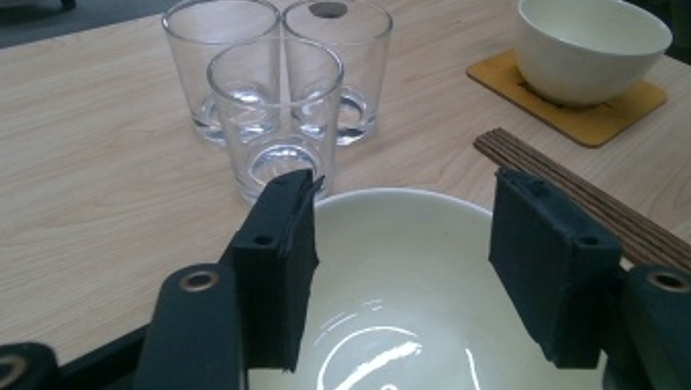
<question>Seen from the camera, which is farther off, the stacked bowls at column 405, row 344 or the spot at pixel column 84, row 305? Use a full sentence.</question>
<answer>Depth comparison of the stacked bowls at column 405, row 344 and the spot at pixel column 84, row 305: the farther is the spot at pixel column 84, row 305.</answer>
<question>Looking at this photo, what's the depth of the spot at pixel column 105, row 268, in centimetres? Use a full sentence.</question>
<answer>The spot at pixel column 105, row 268 has a depth from the camera of 24.8 centimetres.</answer>
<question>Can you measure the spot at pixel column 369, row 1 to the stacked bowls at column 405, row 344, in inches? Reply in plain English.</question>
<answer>Straight-line distance, the spot at pixel column 369, row 1 to the stacked bowls at column 405, row 344: 17.2 inches.</answer>
